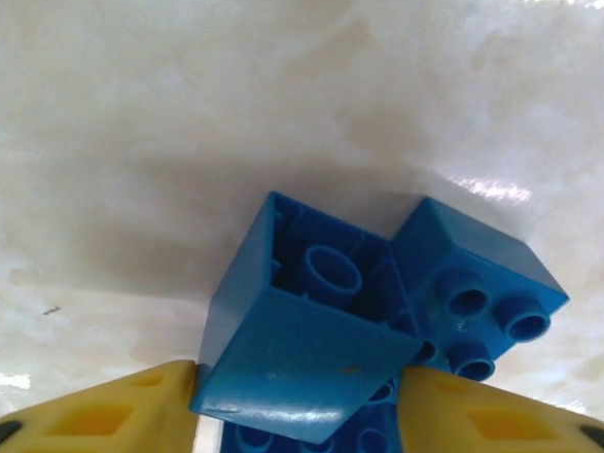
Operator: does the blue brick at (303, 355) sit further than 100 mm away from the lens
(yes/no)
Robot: no
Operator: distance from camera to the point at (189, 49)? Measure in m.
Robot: 0.072 m
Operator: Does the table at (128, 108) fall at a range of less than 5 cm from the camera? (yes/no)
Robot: no
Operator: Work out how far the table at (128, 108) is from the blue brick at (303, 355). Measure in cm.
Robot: 5.7 cm
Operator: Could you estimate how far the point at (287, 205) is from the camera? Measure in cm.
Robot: 8.7 cm
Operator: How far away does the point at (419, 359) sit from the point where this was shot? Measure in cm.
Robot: 8.8 cm
